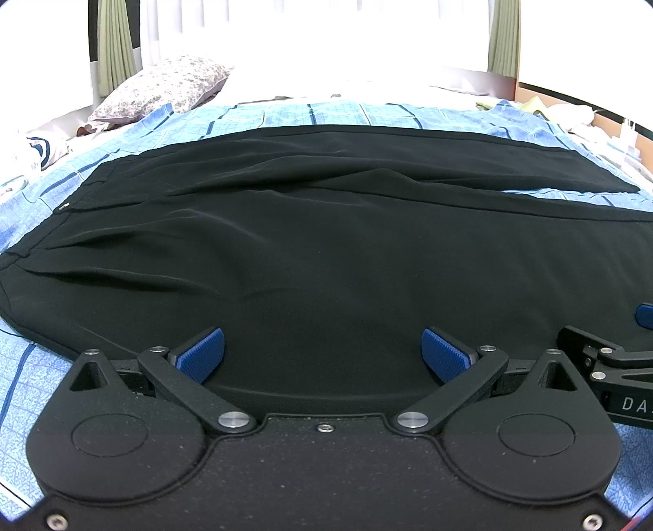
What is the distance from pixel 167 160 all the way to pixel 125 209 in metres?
0.13

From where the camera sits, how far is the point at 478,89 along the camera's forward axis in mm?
1503

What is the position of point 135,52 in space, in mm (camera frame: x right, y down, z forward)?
(-1122, -1209, 1228)

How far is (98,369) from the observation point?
0.07 meters

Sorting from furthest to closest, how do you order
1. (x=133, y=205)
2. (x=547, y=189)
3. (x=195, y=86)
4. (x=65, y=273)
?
(x=195, y=86)
(x=547, y=189)
(x=133, y=205)
(x=65, y=273)

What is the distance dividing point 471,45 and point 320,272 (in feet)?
6.16

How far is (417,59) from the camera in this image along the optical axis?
54.91 inches

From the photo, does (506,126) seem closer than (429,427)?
No

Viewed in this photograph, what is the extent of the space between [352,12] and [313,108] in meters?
1.13

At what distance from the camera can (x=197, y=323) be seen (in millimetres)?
152

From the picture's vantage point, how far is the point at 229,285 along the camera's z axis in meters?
0.17

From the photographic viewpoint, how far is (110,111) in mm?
841

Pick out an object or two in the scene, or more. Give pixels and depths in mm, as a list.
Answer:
- floral pillow (163, 85): 885 mm

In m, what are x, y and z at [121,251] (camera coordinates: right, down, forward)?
(-0.156, -0.004, 0.197)

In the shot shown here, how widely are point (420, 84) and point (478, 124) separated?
3.841 feet

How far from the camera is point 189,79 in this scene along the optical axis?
0.97 m

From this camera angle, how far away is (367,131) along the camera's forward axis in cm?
43.3

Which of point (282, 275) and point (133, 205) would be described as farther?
point (133, 205)
